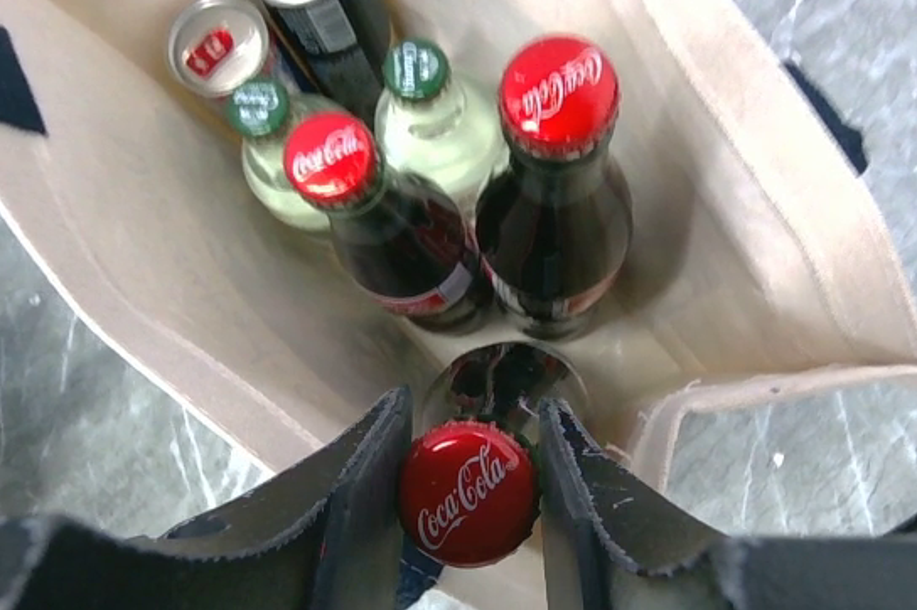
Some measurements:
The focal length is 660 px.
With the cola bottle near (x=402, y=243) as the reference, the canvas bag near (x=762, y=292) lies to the right in the picture.
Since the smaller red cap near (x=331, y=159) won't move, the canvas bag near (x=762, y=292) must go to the left in the image to meet it.
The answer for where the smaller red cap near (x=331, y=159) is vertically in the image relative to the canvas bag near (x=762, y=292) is up.
